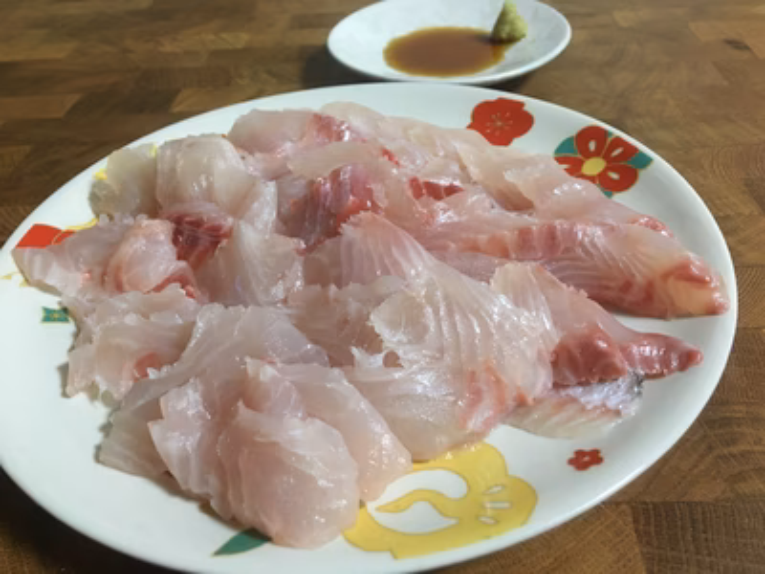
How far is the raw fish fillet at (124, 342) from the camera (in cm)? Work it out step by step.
Edges: (74, 305), (200, 305)
Physical size ≈ 3.9 cm
Apparent size = 200 - 74 = 126 px
Focal length ≈ 640 px
Depth = focal length * physical size / apparent size = 640 * 3.9 / 126 = 19.8 cm
